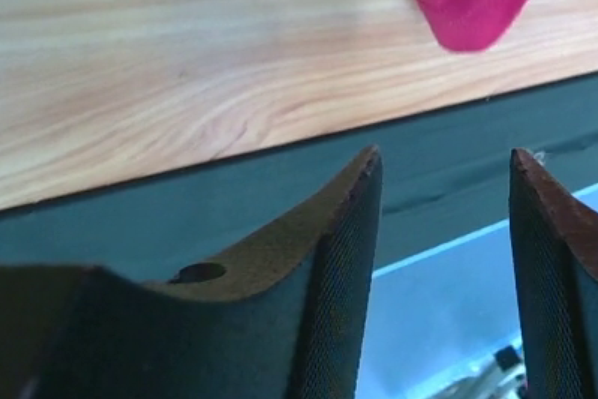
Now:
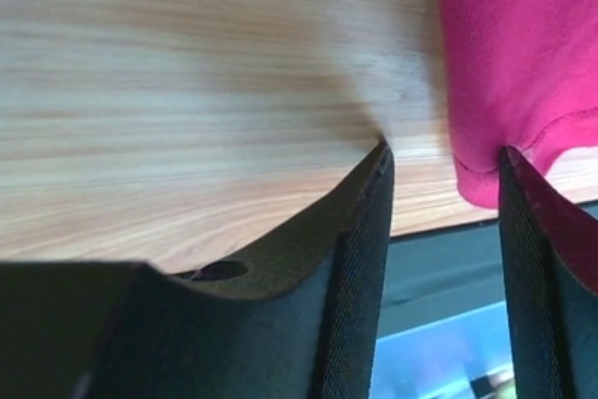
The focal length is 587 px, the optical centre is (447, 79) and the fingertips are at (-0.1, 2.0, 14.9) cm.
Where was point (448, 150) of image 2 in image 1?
[414, 0]
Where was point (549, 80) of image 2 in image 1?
out of view
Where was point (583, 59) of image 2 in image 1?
out of view
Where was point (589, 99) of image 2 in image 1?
out of view
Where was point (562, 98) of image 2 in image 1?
out of view
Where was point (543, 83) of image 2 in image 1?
out of view
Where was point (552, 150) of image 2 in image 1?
out of view
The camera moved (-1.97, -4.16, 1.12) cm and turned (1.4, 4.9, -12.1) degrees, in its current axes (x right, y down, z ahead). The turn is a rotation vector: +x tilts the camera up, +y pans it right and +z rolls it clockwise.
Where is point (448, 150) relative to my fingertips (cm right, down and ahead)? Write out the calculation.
Match in image 1: (414, 0)
Lens distortion: small
Corrected for the turn = (414, 0) rotated by (-1.4, -4.9, 12.1) degrees = (380, 3)
Shift in y = 3 − 150 = -147 px
Pixels from centre = 3 − 79 = -76 px
Depth = (focal length × move down − pixels from centre × move ahead) / shift = (587 × (-4.16) − (-76) × 1.12) / (-147) = (-2441.92 − (-85.12)) / (-147) = -2356.8 / (-147) = 16.0 cm
Right of the camera = (x − centre x) × depth / focal length = (448 − 447) × 16.0 / 587 = 0.0 cm
Down from the camera = (y − centre y) × depth / focal length = (150 − 79) × 16.0 / 587 = 1.9 cm
From the fingertips = (right, down, depth) − fingertips = (0.0, 1.9, 16.0) − (-0.1, 2.0, 14.9) = (0.1, -0.1, 1.1) cm
Between the fingers? maybe
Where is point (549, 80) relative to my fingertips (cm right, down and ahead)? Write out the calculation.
Match in image 1: out of view, so can't triangulate
Depth by eye ≈ 13.5 cm
Right of the camera = (x − centre x) × depth / focal length = (549 − 447) × 13.5 / 587 = 2.3 cm
Down from the camera = (y − centre y) × depth / focal length = (80 − 79) × 13.5 / 587 = 0.0 cm
From the fingertips = (right, down, depth) − fingertips = (2.3, 0.0, 13.5) − (-0.1, 2.0, 14.9) = (2.4, -2.0, -1.4) cm
Between the fingers? no
